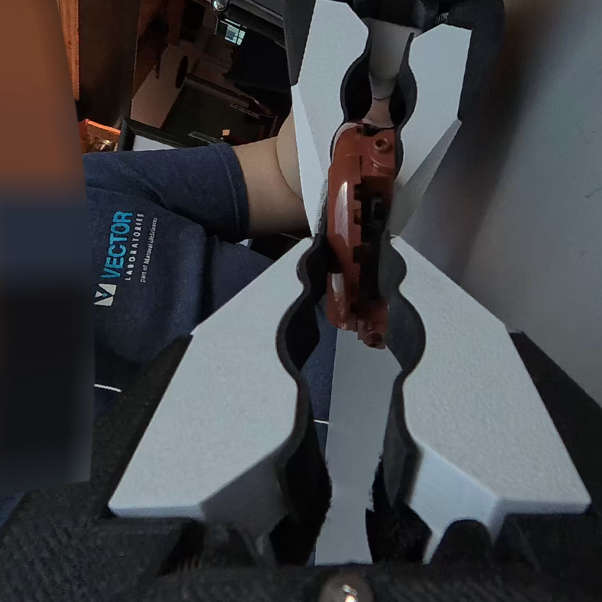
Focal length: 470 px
Question: i need the depth for pixel [244, 381]
Tell me briefly.
Answer: Somewhere near 8.6 centimetres.

Question: Camera distance of pixel [117, 245]? Tell me briefly.
Answer: Roughly 41.3 centimetres from the viewpoint.

Question: How far off is pixel [244, 381] from pixel [517, 257]? Tell me briefly.
Answer: About 13.9 centimetres.

Question: Please report the distance between the lens and pixel [216, 257]. Answer in a sentence.
Answer: The camera is 45.4 centimetres from pixel [216, 257].

Question: Distance of pixel [338, 145] from the lens? Tell me briefly.
Answer: Maybe 14.9 centimetres.

Question: Relative to the camera, is pixel [130, 220] nearer than pixel [363, 157]?
Answer: no

Question: Pixel [517, 257] — depth? Tell me briefly.
Answer: Approximately 17.9 centimetres.

Question: Estimate, in the real 3D scene, the distance from pixel [117, 245] to pixel [363, 157]. Answer in a sentence.
Answer: It's about 32.2 centimetres.

